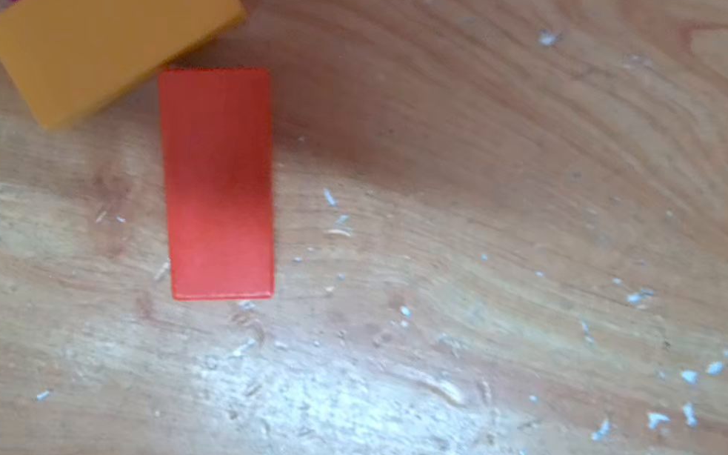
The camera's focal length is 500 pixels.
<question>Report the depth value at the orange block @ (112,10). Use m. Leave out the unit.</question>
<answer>0.114</answer>
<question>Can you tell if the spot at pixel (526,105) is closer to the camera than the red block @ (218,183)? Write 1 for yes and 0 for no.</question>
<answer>0</answer>
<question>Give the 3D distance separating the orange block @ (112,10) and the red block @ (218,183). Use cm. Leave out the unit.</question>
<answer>4.8</answer>
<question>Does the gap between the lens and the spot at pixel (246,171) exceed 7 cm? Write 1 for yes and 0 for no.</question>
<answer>1</answer>
